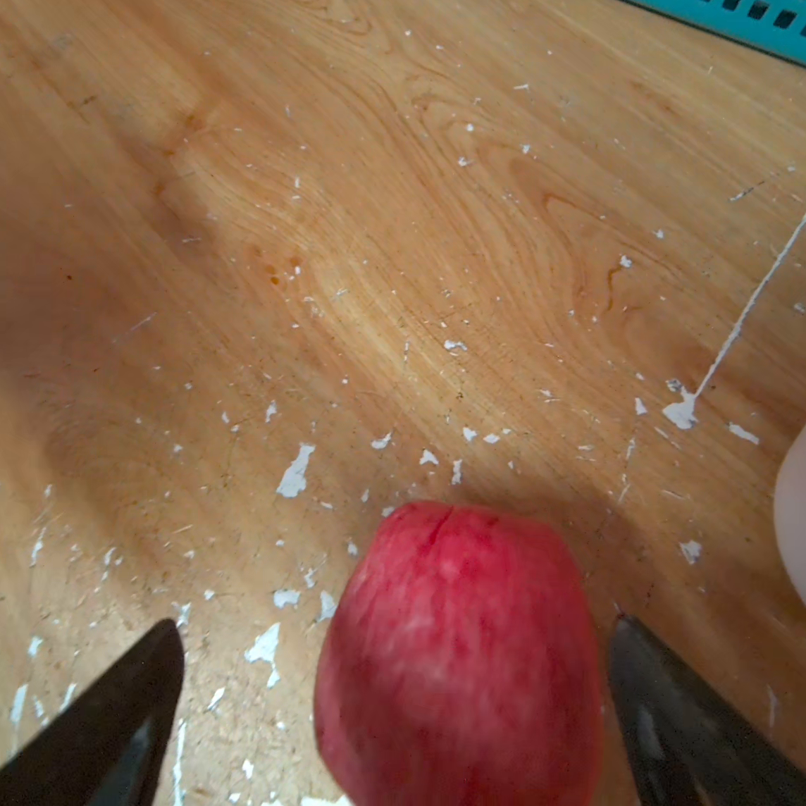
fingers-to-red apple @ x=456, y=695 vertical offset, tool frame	down 0.7 centimeters
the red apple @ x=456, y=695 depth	9.3 centimeters
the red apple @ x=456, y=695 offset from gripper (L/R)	right 1.1 centimeters
